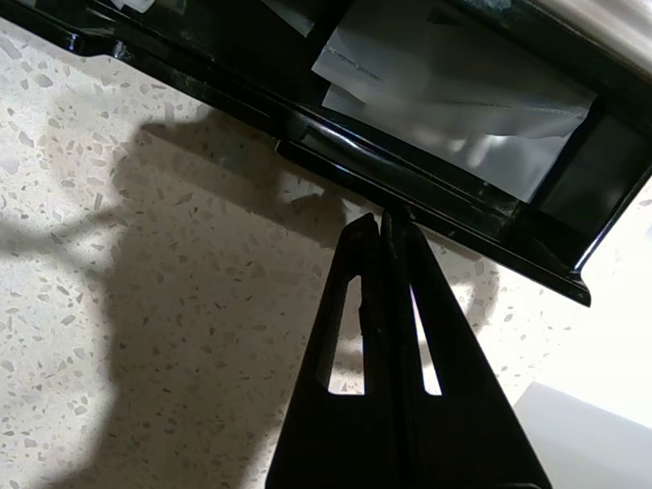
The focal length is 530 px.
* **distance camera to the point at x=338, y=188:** 18 cm
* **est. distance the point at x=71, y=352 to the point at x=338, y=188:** 12 cm
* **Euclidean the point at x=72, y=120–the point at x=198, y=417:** 12 cm
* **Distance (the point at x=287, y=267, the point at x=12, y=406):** 12 cm
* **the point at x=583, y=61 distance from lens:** 10 cm
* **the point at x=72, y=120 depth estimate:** 17 cm
